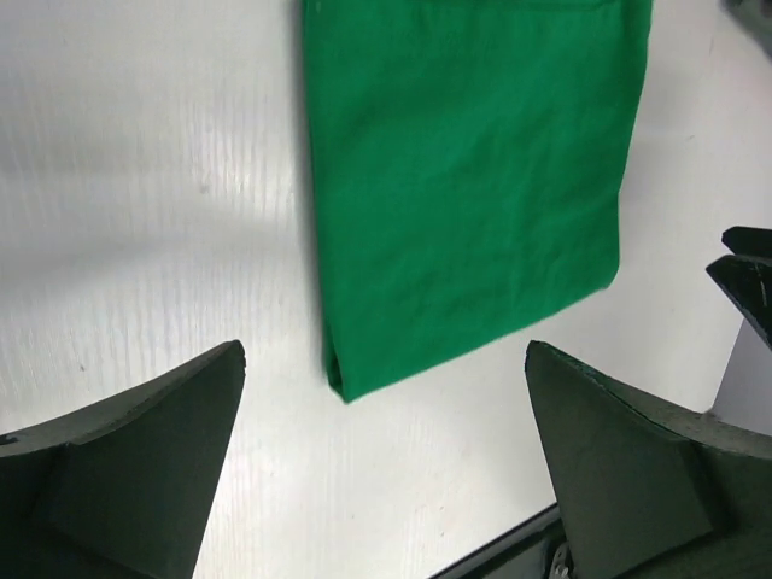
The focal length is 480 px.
Operator: how much left or right till im lined up with the green shirt at pixel (471, 181)
(Unit: cm)
Robot: Right: 5 cm
Operator: How much reach is still needed along the approach axis to get level with the green shirt at pixel (471, 181) in cm?
Robot: 12 cm
